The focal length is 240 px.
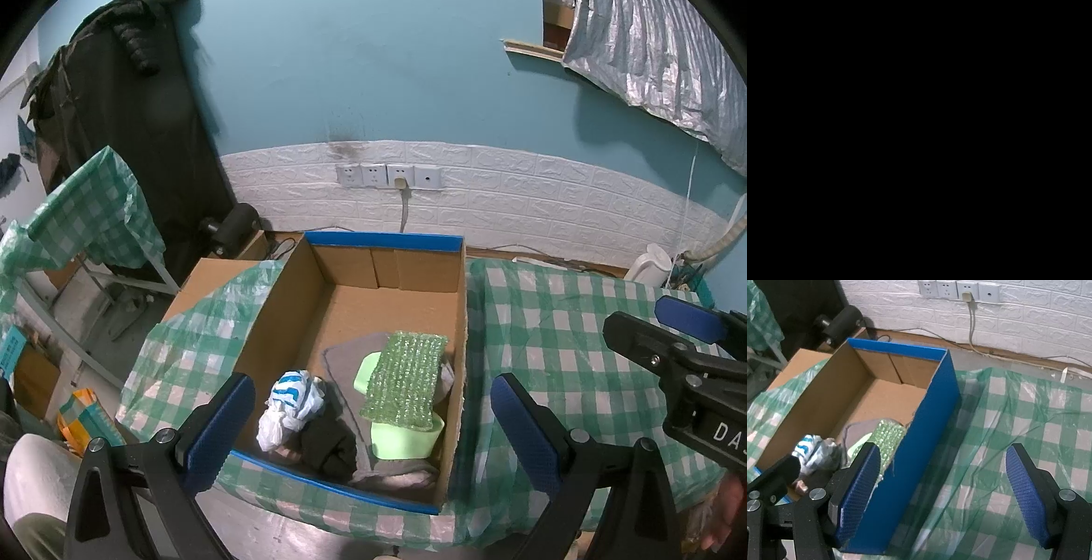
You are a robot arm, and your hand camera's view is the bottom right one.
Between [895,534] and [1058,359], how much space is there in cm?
86.3

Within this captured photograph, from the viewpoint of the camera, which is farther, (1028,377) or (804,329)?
(804,329)

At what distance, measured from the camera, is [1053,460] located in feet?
1.079

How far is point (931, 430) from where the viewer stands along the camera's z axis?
346mm

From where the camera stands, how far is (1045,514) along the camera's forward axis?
6.9cm

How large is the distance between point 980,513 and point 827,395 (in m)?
0.338

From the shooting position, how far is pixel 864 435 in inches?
16.15

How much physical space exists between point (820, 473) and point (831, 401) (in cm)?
15.8

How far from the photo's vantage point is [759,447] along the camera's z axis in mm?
502

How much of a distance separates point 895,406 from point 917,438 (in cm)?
16.2

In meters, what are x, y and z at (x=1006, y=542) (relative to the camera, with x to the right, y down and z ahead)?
(0.113, 0.174, 0.285)

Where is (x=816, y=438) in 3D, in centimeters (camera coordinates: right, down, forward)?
(-16.4, 3.3, 35.4)

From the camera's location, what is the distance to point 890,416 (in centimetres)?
44.7

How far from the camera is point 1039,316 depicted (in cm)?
70.5

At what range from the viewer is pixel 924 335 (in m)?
1.097

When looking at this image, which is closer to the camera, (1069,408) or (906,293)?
(1069,408)

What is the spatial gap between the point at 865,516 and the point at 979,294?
0.808 meters

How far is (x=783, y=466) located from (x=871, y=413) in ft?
1.103

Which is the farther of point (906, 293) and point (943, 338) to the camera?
point (943, 338)

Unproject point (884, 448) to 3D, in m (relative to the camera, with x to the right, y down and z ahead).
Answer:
(-0.049, 0.040, 0.322)

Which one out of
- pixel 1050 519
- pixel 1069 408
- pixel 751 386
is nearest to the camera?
pixel 1050 519

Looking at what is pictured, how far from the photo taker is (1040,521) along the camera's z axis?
0.230 ft

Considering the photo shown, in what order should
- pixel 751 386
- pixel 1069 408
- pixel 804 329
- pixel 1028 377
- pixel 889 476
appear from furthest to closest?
pixel 751 386, pixel 804 329, pixel 1028 377, pixel 1069 408, pixel 889 476
